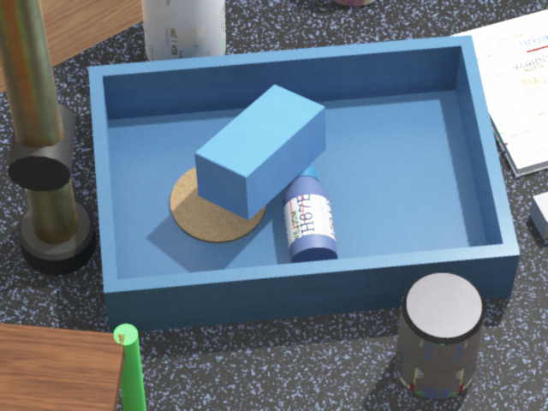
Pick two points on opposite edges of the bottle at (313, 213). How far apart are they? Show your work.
True span ≈ 4.4 cm
Edge pixels: (285, 217), (331, 211)
Span in pixels = √((331 − 285)² + (217 − 211)²) = 46 px
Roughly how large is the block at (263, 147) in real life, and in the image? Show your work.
True span ≈ 14.0 cm
Edge pixels: (207, 200), (314, 101)
Span in pixels = √((314 − 207)² + (200 − 101)²) = 146 px
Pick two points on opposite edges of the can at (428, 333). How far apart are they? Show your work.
True span ≈ 7.2 cm
Edge pixels: (399, 328), (480, 342)
Span in pixels = √((480 − 399)² + (342 − 328)²) = 82 px
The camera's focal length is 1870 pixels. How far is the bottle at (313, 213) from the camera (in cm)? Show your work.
Depth = focal length × true span / span in pixels = 1870 × 4.4 / 46 = 178.9 cm
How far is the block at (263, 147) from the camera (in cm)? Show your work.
Depth = focal length × true span / span in pixels = 1870 × 14.0 / 146 = 179.3 cm
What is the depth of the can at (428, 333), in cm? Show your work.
Depth = focal length × true span / span in pixels = 1870 × 7.2 / 82 = 164.2 cm
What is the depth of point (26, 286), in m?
1.77
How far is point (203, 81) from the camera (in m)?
1.85
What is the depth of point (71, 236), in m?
1.76
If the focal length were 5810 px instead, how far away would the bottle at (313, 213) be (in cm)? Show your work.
Depth = focal length × true span / span in pixels = 5810 × 4.4 / 46 = 555.7 cm
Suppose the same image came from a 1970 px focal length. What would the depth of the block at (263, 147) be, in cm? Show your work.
Depth = focal length × true span / span in pixels = 1970 × 14.0 / 146 = 188.9 cm
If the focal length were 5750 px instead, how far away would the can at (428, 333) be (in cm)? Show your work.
Depth = focal length × true span / span in pixels = 5750 × 7.2 / 82 = 504.9 cm
